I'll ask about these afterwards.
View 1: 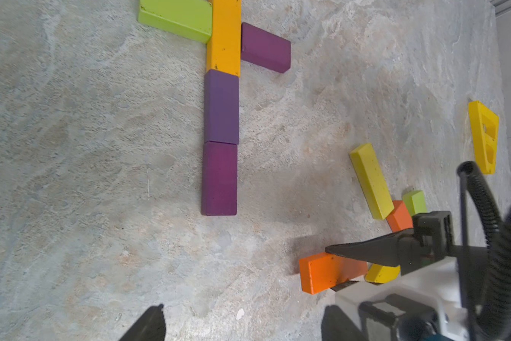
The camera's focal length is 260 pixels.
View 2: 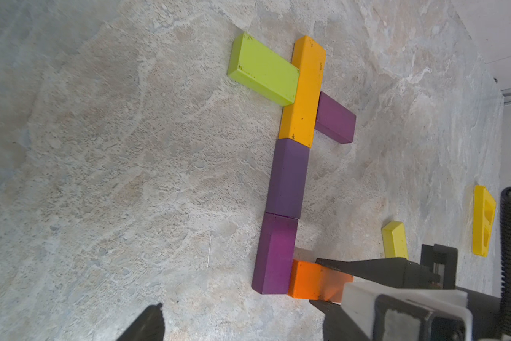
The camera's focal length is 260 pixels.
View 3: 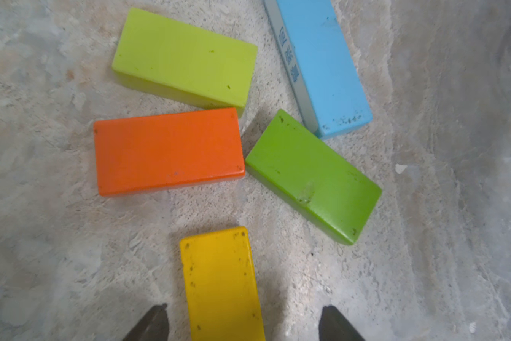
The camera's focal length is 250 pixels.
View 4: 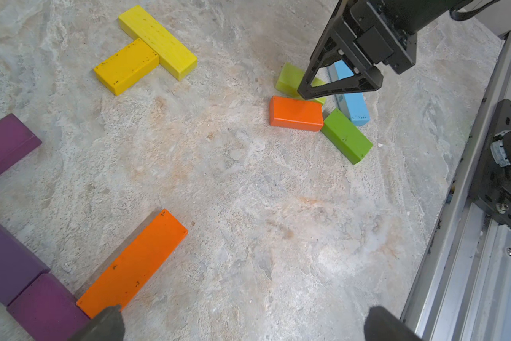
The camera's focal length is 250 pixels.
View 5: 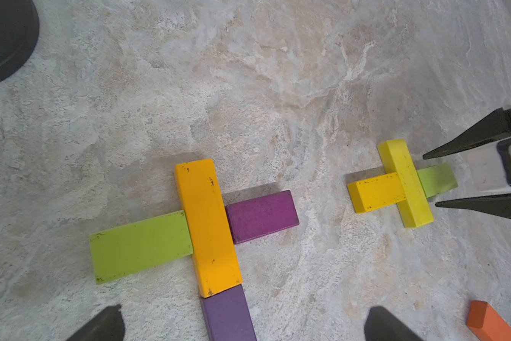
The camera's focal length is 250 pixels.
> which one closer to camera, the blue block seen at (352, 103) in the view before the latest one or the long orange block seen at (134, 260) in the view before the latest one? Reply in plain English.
Checking the blue block seen at (352, 103) in the view before the latest one against the long orange block seen at (134, 260) in the view before the latest one, the one with less depth is the long orange block.
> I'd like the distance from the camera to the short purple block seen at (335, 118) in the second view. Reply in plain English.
Measured from the camera, the short purple block seen at (335, 118) in the second view is 24.7 centimetres away.
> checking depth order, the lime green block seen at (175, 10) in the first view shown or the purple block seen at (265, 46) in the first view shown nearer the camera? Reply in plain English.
Of the purple block seen at (265, 46) in the first view shown and the lime green block seen at (175, 10) in the first view shown, the one nearer the lens is the lime green block.
